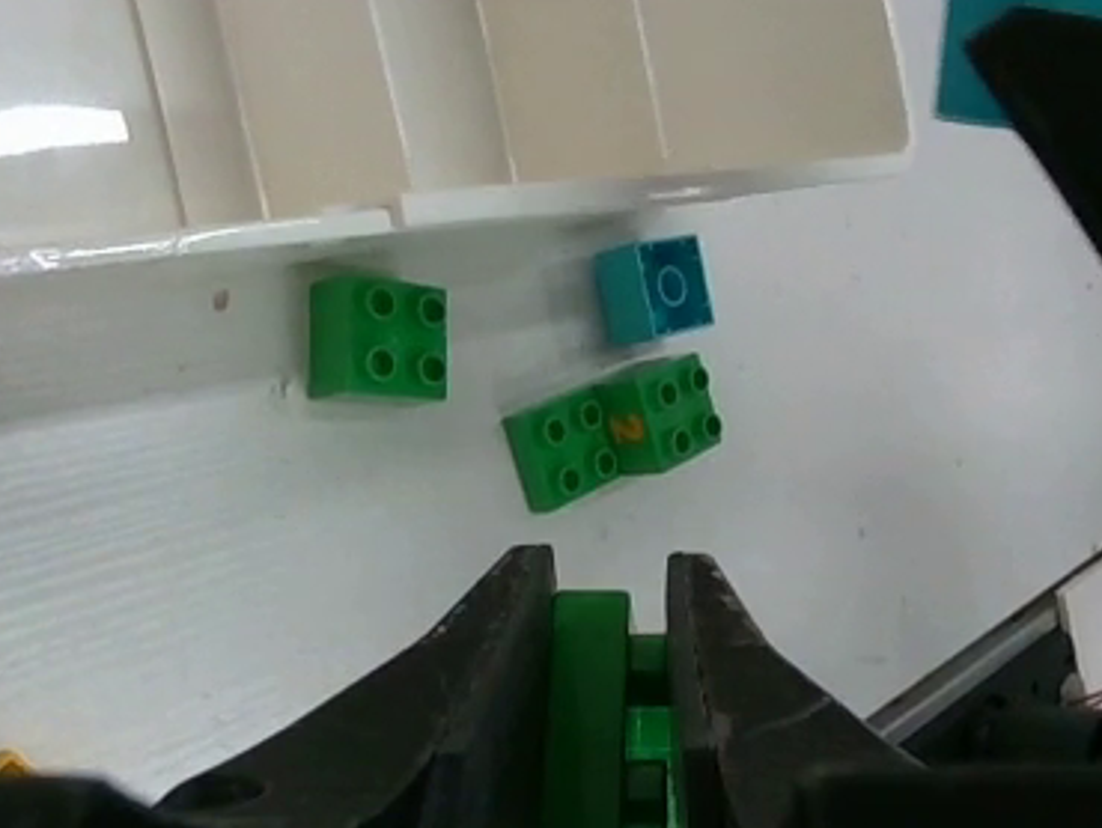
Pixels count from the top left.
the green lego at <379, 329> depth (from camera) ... 306 millimeters.
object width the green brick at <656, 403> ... 36 millimeters.
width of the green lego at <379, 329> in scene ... 36 millimeters.
